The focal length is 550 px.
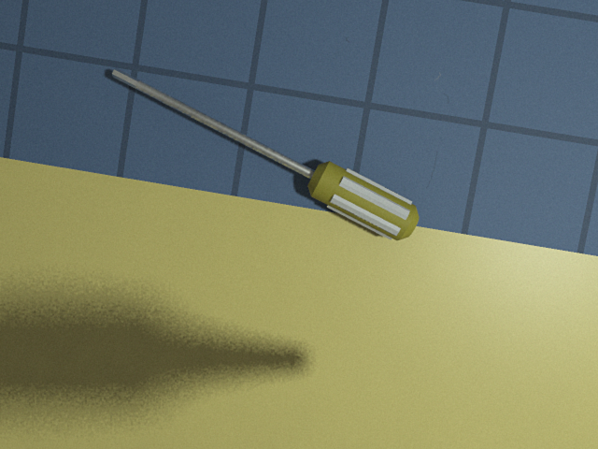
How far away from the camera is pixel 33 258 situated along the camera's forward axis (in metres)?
0.22

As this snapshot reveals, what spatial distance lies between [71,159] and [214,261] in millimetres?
68

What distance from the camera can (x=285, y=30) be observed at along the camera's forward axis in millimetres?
207

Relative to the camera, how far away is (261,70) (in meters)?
0.21

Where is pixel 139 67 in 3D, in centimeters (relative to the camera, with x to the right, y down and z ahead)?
(-6.1, -6.0, 20.9)

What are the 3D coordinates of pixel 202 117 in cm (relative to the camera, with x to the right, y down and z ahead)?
(-3.5, -3.9, 20.0)

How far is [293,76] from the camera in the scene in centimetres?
20.8

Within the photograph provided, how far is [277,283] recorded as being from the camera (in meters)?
0.21

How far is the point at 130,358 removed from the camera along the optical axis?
0.22m

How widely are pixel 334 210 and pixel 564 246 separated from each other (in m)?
0.09

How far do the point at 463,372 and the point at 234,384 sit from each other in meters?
0.09

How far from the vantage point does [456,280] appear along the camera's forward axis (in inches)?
8.37

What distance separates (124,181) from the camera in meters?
0.21

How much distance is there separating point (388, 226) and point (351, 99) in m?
0.05
